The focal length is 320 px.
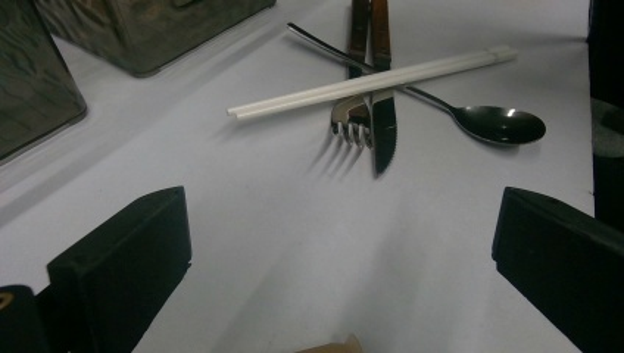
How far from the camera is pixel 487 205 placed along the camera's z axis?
17.0cm

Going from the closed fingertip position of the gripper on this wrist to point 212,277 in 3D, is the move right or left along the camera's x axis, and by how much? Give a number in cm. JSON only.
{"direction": "left", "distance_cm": 5.0}

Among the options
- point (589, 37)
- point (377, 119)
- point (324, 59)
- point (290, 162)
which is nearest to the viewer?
point (290, 162)

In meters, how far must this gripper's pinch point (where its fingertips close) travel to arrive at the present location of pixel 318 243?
0.040

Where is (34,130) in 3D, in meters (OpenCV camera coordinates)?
(-0.137, -0.023, 0.157)

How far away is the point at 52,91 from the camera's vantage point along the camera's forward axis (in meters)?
0.156

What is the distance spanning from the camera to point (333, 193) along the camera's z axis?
0.537 ft

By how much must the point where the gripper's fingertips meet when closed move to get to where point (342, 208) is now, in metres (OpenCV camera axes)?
(0.005, 0.008, 0.045)

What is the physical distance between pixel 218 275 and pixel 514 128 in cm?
18.7

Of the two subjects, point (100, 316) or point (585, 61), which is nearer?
point (100, 316)

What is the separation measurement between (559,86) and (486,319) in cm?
21.5

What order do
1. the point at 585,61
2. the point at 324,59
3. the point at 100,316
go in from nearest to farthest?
the point at 100,316
the point at 324,59
the point at 585,61

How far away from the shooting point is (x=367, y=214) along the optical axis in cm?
15.8

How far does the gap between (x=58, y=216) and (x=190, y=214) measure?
0.056 meters

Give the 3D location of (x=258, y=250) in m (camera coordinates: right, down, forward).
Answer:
(-0.024, 0.032, 0.140)

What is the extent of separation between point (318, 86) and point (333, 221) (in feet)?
0.341

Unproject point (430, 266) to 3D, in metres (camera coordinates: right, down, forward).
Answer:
(0.054, 0.041, 0.145)

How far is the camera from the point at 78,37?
0.673ft

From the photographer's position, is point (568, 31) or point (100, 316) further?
point (568, 31)

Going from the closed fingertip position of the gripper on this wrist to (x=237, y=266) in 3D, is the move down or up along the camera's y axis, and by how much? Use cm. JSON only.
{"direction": "down", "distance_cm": 3.1}

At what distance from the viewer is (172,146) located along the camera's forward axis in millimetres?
171

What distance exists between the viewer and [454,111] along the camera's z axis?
209 mm

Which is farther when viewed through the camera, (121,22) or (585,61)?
(585,61)

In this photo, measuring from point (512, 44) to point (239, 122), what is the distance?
0.256 m

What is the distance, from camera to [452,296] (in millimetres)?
137

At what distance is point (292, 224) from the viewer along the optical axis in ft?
0.492

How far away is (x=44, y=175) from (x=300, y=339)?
0.142m
